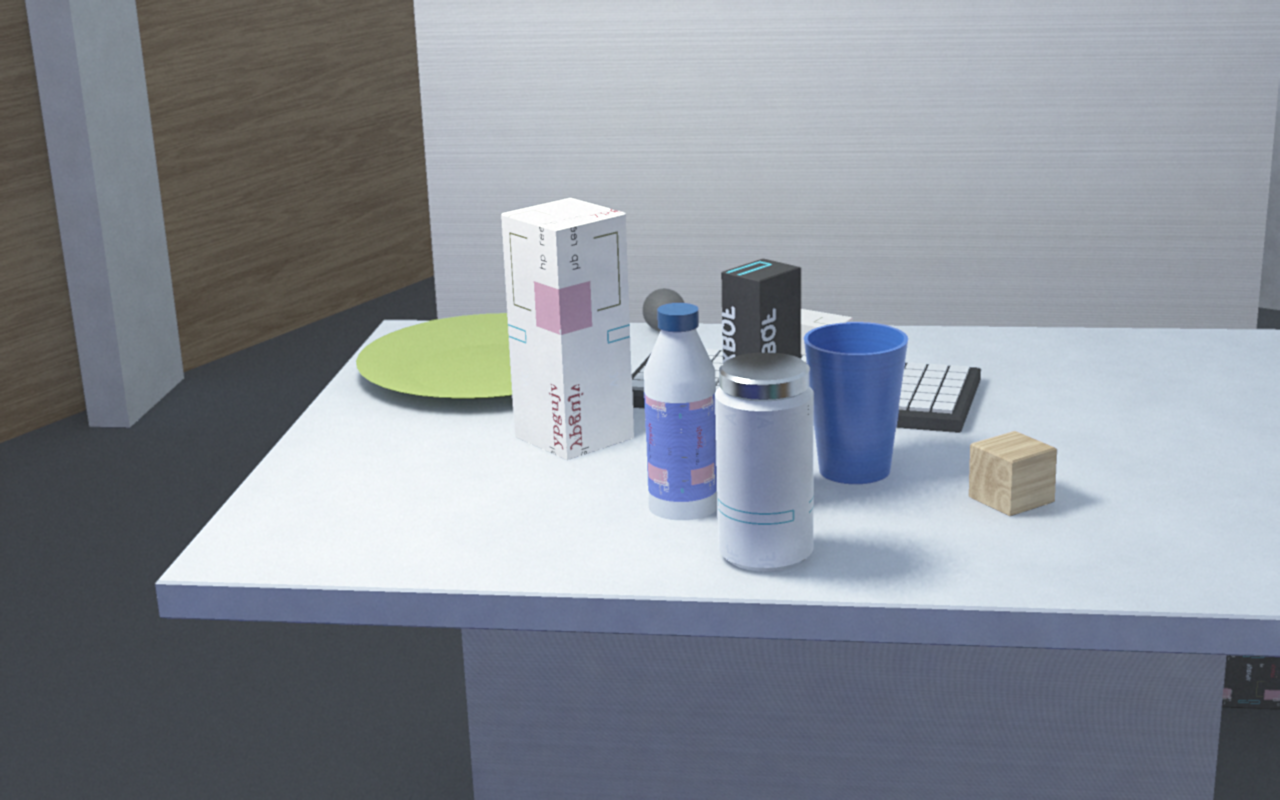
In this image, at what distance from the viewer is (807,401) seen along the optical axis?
1.208 meters

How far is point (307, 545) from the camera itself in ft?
4.293

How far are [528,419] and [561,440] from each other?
45 mm

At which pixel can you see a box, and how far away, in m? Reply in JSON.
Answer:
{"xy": [569, 326], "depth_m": 1.411}

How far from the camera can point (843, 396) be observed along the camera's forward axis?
1349mm

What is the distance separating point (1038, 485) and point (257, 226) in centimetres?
355.1

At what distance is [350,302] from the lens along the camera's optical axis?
4.932m

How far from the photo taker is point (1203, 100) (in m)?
1.875

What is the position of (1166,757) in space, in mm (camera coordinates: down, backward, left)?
(430, -2149, -634)

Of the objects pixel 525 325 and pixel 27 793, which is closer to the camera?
pixel 525 325

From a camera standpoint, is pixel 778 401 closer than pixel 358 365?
Yes

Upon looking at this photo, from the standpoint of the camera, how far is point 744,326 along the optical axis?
1299 millimetres

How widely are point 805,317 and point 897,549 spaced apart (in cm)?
44.8

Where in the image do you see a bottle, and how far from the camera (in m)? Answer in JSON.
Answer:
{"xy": [680, 419], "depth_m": 1.300}

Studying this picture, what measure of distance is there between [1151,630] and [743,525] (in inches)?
10.94

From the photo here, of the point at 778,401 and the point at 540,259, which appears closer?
the point at 778,401

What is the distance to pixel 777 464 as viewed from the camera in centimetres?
120.8

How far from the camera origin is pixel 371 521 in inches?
52.96

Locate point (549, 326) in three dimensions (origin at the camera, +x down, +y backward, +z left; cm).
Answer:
(-5.8, -141.7, 7.2)
